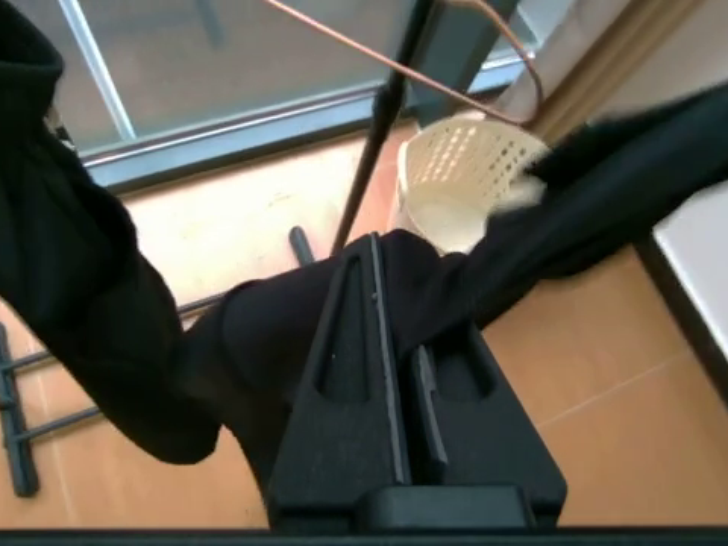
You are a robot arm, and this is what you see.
> What's the camera's distance to point column 290, row 117, in m? Reply in plain English.
Looking through the camera, point column 290, row 117 is about 1.22m away.
> What's the camera's distance to point column 543, row 407, in m? Reply in plain English.
Looking through the camera, point column 543, row 407 is about 1.20m away.
> What's the camera's distance to point column 701, row 478, in m? Reply in plain English.
Looking through the camera, point column 701, row 478 is about 1.25m away.
> What's the camera's distance to point column 524, row 316, in m? Reply in plain English.
Looking through the camera, point column 524, row 316 is about 1.26m away.
> What's the camera's distance to point column 169, row 225, in m? Reply in plain English.
Looking through the camera, point column 169, row 225 is about 1.12m away.
> What's the camera's distance to point column 281, row 164, in m? Reply in plain English.
Looking through the camera, point column 281, row 164 is about 1.20m away.
